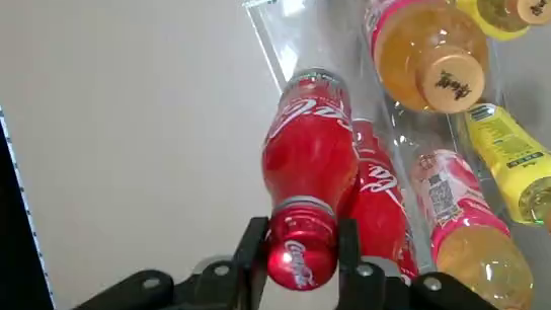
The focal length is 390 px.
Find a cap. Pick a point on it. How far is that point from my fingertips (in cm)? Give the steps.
Where the fingertips would meet: pixel (305, 238), depth: about 15.6 cm
Cap: pixel (449, 74), depth: about 18.0 cm
Ahead = object depth - fingertip depth = 18.0 - 15.6 = 2.4 cm
Right of the fingertips: about 6.5 cm
Down from the fingertips: about -6.7 cm
Distance = sqrt(ahead^2 + right^2 + down^2) = sqrt(2.4^2 + 6.5^2 + (-6.7)^2) = 9.6 cm
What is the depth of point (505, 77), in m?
0.483
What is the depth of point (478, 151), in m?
0.420
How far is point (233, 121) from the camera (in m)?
0.520
